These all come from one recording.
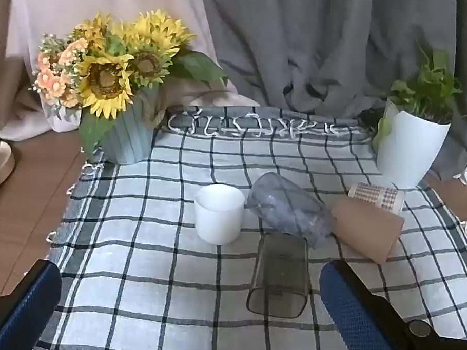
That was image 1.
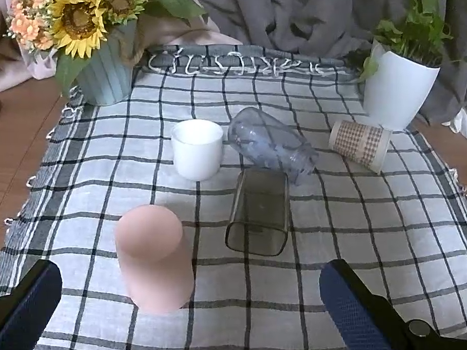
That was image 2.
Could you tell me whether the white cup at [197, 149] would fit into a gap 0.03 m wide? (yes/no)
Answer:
No.
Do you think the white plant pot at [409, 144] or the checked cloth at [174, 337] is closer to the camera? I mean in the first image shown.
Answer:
The checked cloth.
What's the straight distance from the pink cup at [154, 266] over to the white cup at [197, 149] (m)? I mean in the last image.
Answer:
0.181 m.
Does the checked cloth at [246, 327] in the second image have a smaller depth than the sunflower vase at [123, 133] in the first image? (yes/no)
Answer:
Yes.
